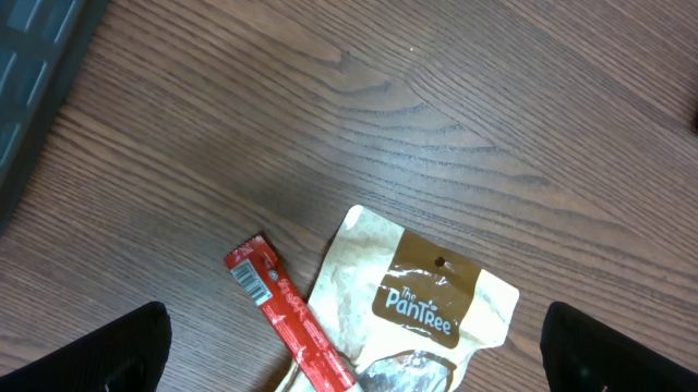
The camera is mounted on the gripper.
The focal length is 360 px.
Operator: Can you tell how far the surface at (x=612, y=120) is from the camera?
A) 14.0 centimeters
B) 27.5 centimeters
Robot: B
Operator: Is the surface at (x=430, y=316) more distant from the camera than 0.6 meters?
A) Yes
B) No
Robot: B
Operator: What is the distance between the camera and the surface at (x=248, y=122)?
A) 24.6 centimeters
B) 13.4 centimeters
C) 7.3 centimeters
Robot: A
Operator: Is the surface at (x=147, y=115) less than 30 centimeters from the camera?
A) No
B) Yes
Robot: B
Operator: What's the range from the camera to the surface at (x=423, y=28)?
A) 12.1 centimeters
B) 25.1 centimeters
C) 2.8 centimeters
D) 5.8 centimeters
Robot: B
